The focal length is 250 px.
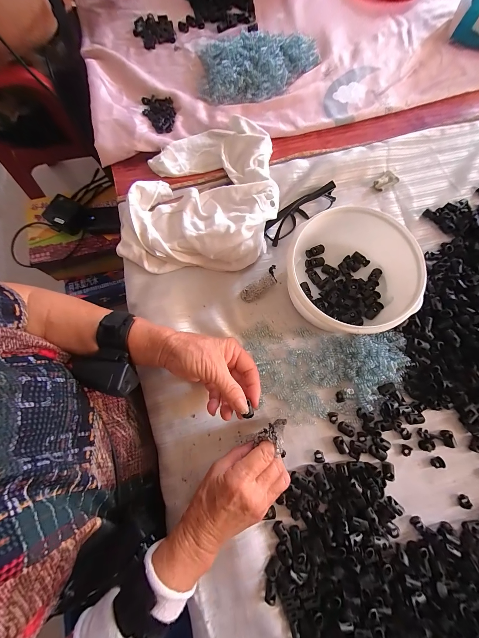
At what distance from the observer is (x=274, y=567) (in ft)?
0.94

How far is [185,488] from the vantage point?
30.6 centimetres

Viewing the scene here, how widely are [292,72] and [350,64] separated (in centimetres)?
11.1

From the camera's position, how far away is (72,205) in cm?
69.7

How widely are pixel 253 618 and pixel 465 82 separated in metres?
0.90

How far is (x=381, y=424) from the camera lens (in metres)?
0.32

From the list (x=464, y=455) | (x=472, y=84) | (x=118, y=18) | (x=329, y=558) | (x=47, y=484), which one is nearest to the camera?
(x=47, y=484)

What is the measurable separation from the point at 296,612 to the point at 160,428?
0.830 ft

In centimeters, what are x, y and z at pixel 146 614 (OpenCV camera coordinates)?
(-8.2, 26.3, 22.1)

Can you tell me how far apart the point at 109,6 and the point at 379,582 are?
123.0 cm

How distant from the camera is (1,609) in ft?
0.56

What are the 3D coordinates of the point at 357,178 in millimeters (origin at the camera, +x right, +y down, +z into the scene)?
(193, -230, 406)

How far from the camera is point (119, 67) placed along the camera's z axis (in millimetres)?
489

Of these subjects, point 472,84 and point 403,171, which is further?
point 472,84

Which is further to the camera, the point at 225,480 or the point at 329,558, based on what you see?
the point at 329,558

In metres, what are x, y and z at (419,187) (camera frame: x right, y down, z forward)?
(0.296, -0.217, 0.409)

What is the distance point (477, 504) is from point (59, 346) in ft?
1.77

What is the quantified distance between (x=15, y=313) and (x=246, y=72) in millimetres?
567

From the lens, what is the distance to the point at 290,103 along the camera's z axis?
1.507 ft

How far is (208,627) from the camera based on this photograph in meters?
0.28

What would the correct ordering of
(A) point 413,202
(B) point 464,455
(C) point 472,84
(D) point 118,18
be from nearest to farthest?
(B) point 464,455
(A) point 413,202
(C) point 472,84
(D) point 118,18

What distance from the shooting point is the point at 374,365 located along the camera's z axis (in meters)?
0.32

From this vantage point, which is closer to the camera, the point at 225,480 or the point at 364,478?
the point at 225,480
